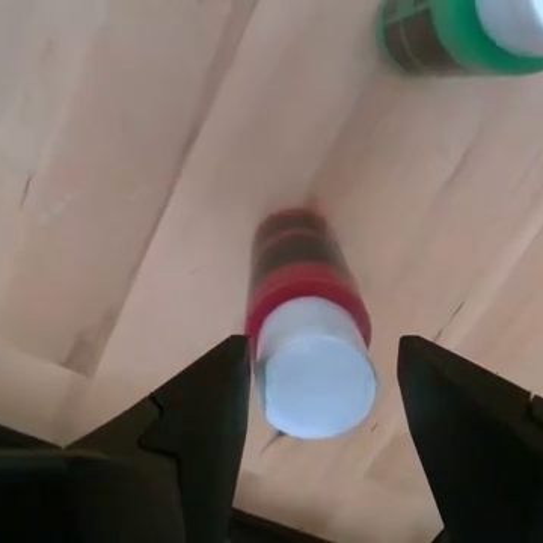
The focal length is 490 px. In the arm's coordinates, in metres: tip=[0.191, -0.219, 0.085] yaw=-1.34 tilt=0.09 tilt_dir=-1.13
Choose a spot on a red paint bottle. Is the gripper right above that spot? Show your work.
Red paint bottle: at (306, 287)
Going straight down, the gripper lands at: (328, 360)
Offset right in the image ≈ -0.003 m
Offset up in the image ≈ 0.010 m
Image right, in the arm's axes = (cos(yaw), sin(yaw)) = (cos(-1.34), sin(-1.34)) = (0.229, -0.973)
Image up, in the arm's axes = (-sin(yaw), cos(yaw)) = (0.973, 0.229)
Move = offset right * image right + offset up * image up = -0.003 * (0.229, -0.973) + 0.010 * (0.973, 0.229) = (0.009, 0.005) m
Target = tip + move = (0.191, -0.219) + (0.009, 0.005) = (0.200, -0.214) m
Distance to move = sqrt(0.009^2 + 0.005^2) = 0.010 m
Lined up (within 0.02 m)? 0.010 < 0.02, so yes
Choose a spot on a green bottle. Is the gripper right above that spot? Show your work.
Green bottle: at (477, 35)
Going straight down, the gripper lands at: (328, 360)
Offset right in the image ≈ 0.031 m
Offset up in the image ≈ 0.068 m
Image right, in the arm's axes = (cos(yaw), sin(yaw)) = (cos(-1.34), sin(-1.34)) = (0.229, -0.973)
Image up, in the arm's axes = (-sin(yaw), cos(yaw)) = (0.973, 0.229)
Move = offset right * image right + offset up * image up = 0.031 * (0.229, -0.973) + 0.068 * (0.973, 0.229) = (0.073, -0.015) m
Target = tip + move = (0.191, -0.219) + (0.073, -0.015) = (0.264, -0.234) m
Distance to move = sqrt(0.073^2 + (-0.015)^2) = 0.075 m
Lined up (within 0.02 m)? 0.075 >= 0.02, so no
